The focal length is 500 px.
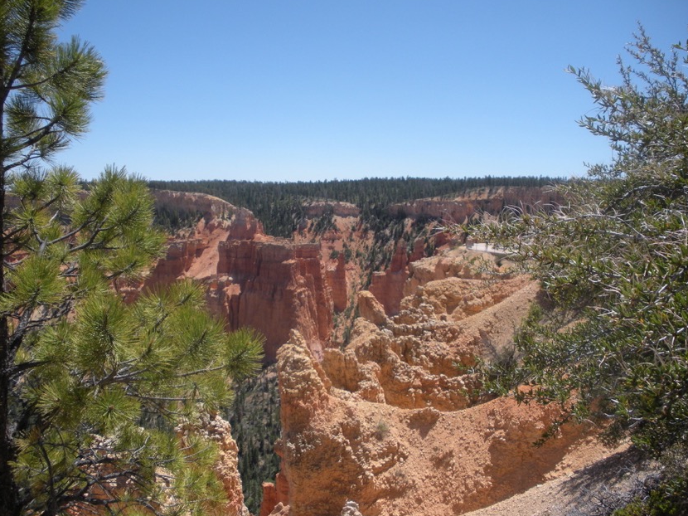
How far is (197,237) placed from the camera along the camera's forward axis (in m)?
47.7

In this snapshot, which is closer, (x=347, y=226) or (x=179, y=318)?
(x=179, y=318)

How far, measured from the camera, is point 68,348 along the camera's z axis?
3451mm

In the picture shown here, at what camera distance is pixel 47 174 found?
4.60 metres

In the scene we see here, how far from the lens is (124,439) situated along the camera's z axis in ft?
14.5

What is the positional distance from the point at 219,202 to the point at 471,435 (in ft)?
160

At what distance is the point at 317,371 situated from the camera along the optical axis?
8397mm

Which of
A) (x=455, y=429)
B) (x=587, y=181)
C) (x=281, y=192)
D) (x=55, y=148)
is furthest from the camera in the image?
(x=281, y=192)

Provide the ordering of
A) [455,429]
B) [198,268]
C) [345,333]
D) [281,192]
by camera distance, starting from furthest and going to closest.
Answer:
[281,192] > [198,268] > [345,333] > [455,429]

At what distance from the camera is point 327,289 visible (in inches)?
1475

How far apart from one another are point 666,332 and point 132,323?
3.41 metres

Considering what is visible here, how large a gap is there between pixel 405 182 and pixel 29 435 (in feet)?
253

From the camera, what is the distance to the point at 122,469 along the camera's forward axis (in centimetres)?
439

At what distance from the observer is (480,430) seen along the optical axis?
25.0 feet

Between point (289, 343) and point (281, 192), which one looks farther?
point (281, 192)

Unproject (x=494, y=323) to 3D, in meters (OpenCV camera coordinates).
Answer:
(3.34, 1.44, 11.04)

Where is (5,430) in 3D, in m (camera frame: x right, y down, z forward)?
(-2.51, 1.28, 3.69)

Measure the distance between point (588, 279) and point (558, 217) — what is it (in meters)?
1.02

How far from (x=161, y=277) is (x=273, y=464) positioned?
2134 centimetres

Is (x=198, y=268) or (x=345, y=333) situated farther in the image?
(x=198, y=268)

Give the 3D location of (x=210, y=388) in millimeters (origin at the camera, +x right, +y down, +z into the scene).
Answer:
(-1133, 1105, 4217)

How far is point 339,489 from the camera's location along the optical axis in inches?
289

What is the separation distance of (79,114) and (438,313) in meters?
11.0
